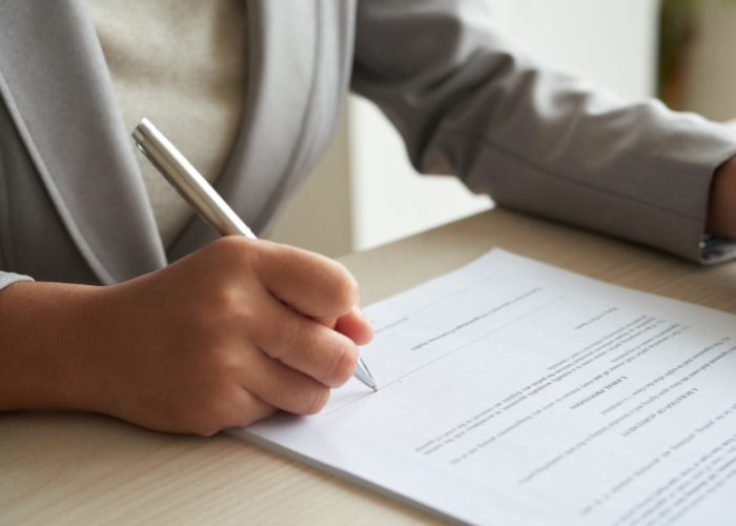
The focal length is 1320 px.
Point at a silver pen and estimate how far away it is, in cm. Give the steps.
Location: (202, 197)
Endpoints: (137, 127), (376, 388)
Size in pixels = sqrt((376 - 137)^2 + (388 - 127)^2) = 354 px
Real size ≈ 13.0 cm
Distance = focal length * real size / size in pixels = 1320 * 13.0 / 354 = 48.5 cm
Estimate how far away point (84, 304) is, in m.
0.473
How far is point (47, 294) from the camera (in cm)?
48.2
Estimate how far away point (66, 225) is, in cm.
59.9
